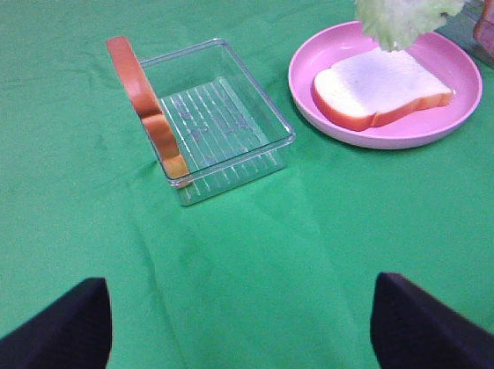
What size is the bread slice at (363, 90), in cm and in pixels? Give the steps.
True size ≈ 13.3 cm
Opposite edges: (317, 106), (427, 70)
Size in the image = √((427 − 317)² + (106 − 70)²) = 116 px
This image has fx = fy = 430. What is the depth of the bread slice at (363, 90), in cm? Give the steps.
Distance from the camera = focal length × true size / size in the image = 430 × 13.3 / 116 = 49.3 cm
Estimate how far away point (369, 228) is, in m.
0.408
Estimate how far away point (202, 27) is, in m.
0.633
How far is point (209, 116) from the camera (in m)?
0.516
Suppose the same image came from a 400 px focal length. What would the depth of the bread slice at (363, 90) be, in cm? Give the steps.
Distance from the camera = focal length × true size / size in the image = 400 × 13.3 / 116 = 45.9 cm
